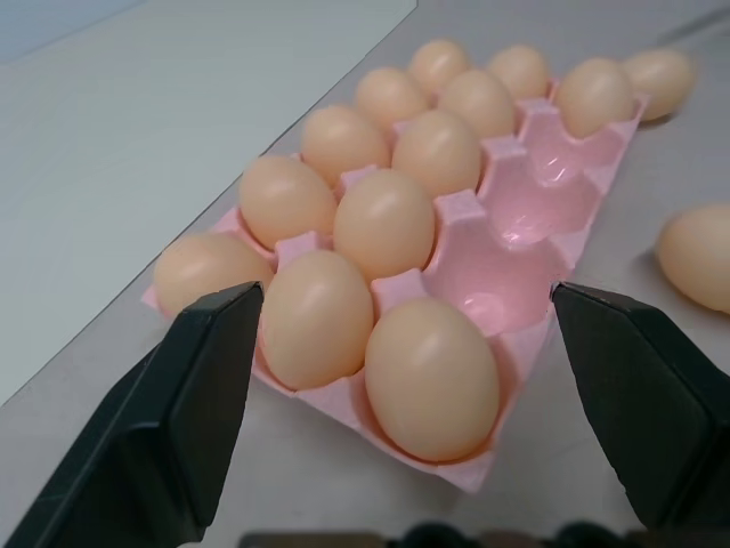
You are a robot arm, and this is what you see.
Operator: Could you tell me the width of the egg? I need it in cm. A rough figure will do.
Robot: About 4 cm.
